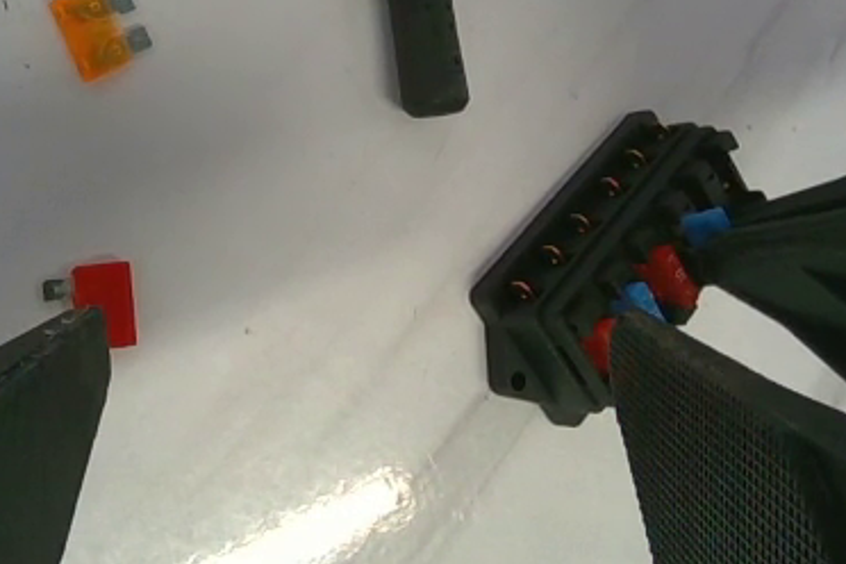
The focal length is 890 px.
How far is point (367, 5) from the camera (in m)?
0.241
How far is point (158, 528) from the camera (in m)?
0.200
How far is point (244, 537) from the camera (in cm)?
21.1
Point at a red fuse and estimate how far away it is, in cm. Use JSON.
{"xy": [662, 271], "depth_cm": 24.6}
